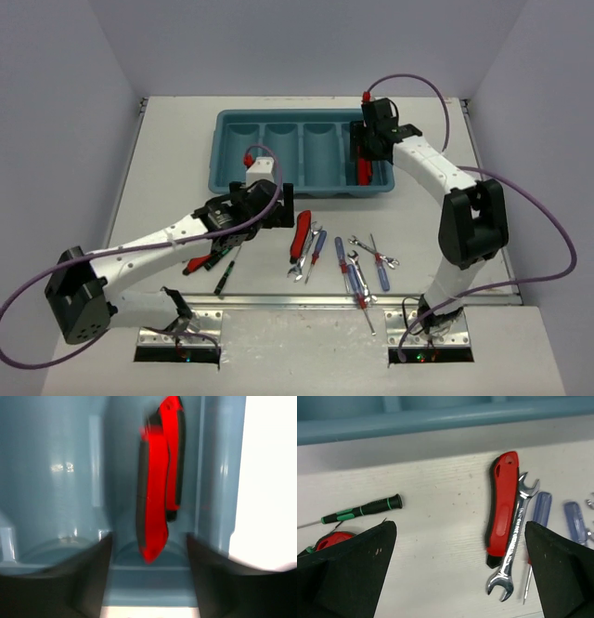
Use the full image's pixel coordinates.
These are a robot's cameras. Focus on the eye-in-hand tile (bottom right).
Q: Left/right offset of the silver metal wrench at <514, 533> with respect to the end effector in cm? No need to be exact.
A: From here, 7 cm to the right.
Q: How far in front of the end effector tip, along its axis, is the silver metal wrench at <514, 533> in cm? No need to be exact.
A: Around 8 cm to go.
